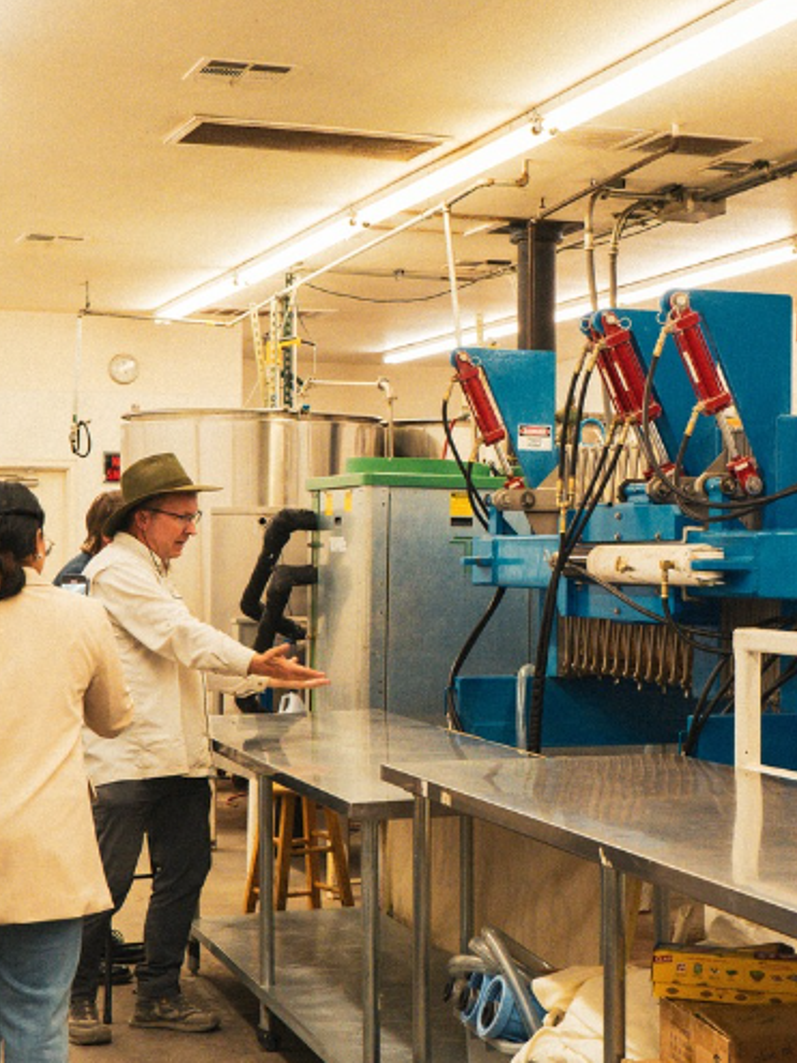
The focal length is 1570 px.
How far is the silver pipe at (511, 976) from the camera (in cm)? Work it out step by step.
Opposite edges: (488, 928), (538, 1029)
True size ≈ 25.8 cm
Apparent size = √((538 − 488)² + (1029 − 928)²) = 113 px
Depth = focal length × true size ÷ apparent size = 1570 × 25.8 ÷ 113 = 358.5 cm
